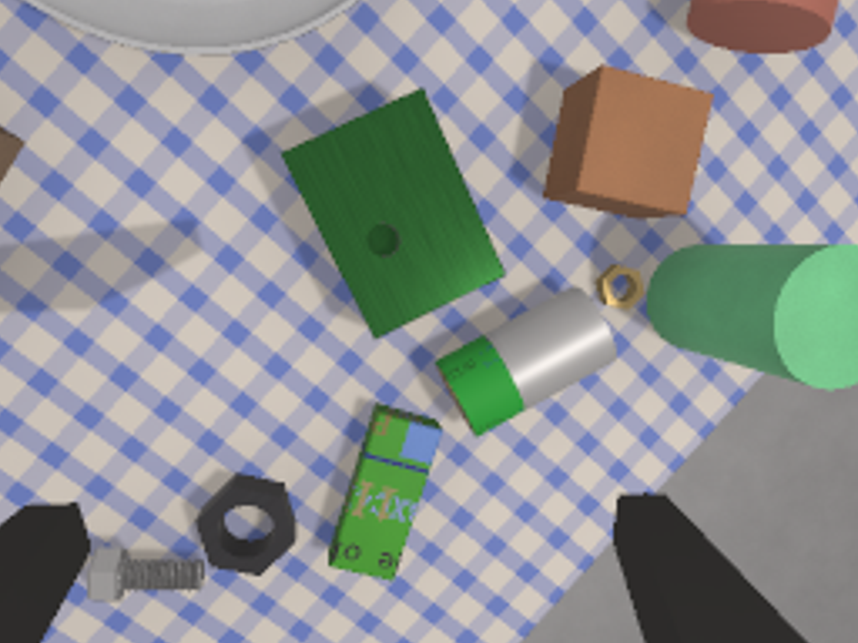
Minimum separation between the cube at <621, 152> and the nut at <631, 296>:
2.0 cm
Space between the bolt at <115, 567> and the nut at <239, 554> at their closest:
0.4 cm
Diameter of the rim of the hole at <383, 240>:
1.1 cm
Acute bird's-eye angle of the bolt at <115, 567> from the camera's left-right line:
5°
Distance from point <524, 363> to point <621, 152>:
7.9 cm
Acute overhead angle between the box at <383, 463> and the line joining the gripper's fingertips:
71°
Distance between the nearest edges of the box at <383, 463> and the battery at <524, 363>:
0.9 cm
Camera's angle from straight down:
10°
